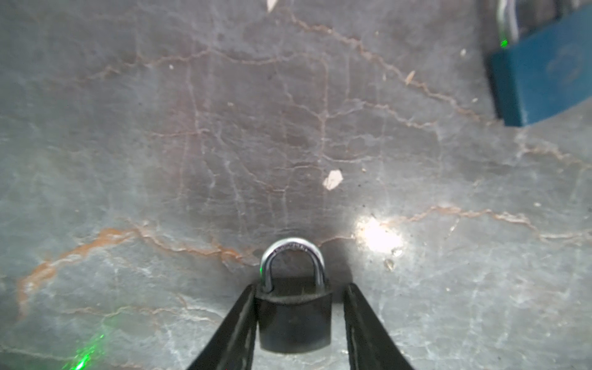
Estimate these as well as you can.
If paint floods the photo upward from the bottom, does the dark padlock at (293, 301) stay clear of it longer than the blue padlock at (541, 66)?
Answer:
No
In this frame rotated by 180 degrees, is the blue padlock at (541, 66) to the right or left of the silver shackle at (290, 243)?
Answer:
Left
If the camera photo were rotated 180 degrees, which side of the blue padlock at (541, 66) would the silver shackle appear on: left or right?
Answer:
Right
